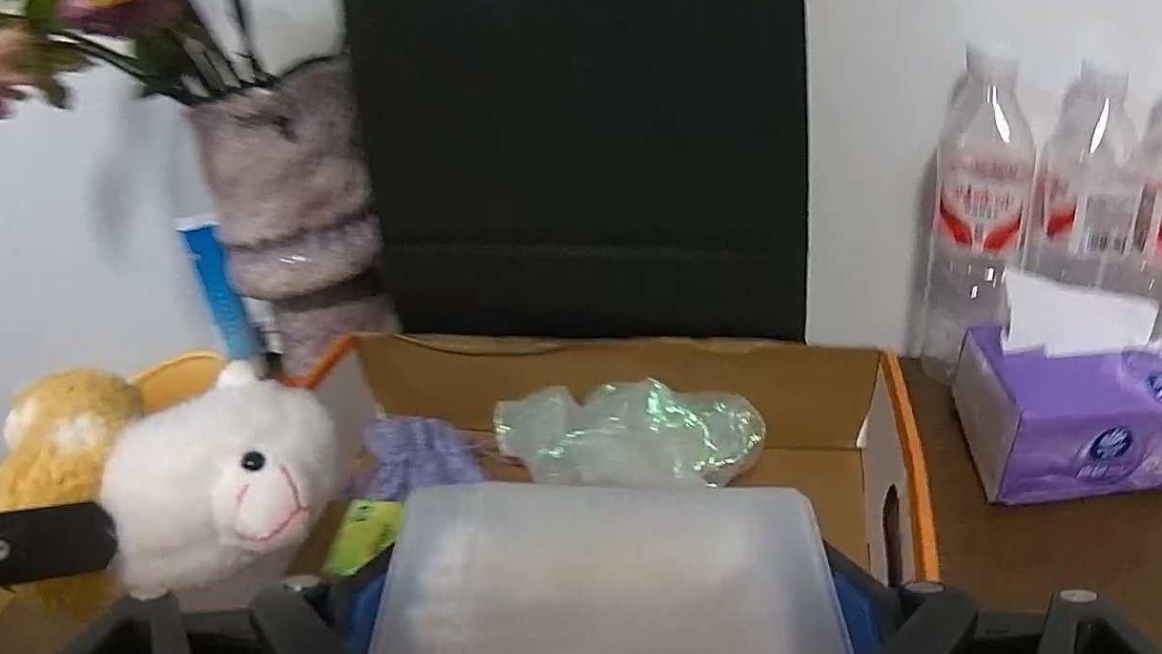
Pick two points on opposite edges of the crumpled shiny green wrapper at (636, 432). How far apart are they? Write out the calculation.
True size ≈ 14.9 cm
Opposite edges: (495, 432), (766, 432)
Apparent size = 766 - 495 = 271 px
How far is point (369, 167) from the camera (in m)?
0.39
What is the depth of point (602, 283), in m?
0.39
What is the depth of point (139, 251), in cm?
64.3
